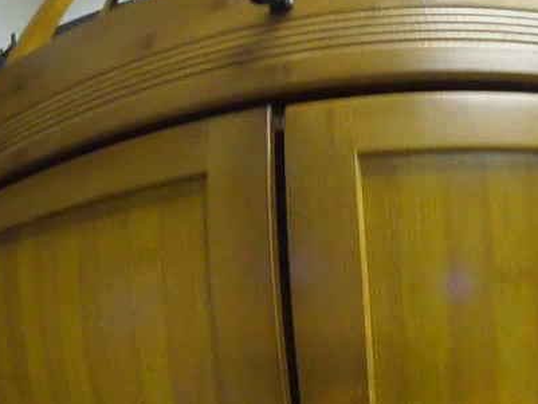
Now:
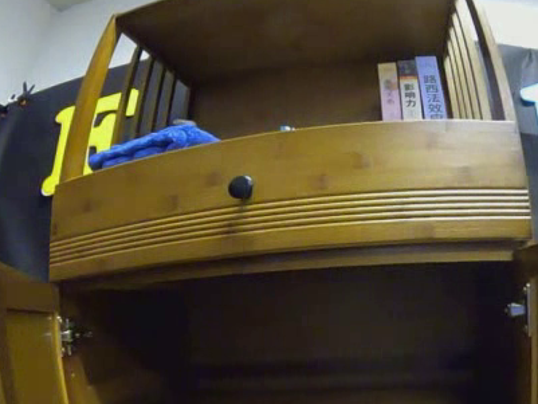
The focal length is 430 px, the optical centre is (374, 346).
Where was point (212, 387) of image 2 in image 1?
hidden
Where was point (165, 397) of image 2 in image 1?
hidden
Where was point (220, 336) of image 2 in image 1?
hidden
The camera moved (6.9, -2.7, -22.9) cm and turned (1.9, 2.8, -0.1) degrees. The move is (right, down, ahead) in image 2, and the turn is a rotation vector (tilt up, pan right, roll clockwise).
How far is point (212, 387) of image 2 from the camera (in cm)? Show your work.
In image 1: hidden, so can't triangulate
Estimated depth ~ 81.6 cm
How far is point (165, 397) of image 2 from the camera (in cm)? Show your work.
In image 1: hidden, so can't triangulate
Estimated depth ~ 70.2 cm
